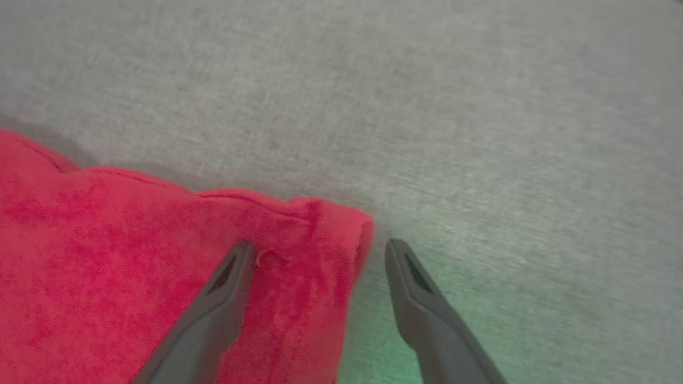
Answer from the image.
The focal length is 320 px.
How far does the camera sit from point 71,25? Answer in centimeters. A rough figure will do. Maybe 13 centimeters.
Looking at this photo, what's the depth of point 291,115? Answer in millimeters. I'd say 130 millimeters.
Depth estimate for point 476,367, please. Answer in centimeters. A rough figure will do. Depth: 7 centimeters.
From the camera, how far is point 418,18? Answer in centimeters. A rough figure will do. Roughly 15 centimeters from the viewpoint.
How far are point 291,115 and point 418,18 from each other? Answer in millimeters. Just about 78 millimeters.
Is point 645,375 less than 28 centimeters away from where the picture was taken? yes
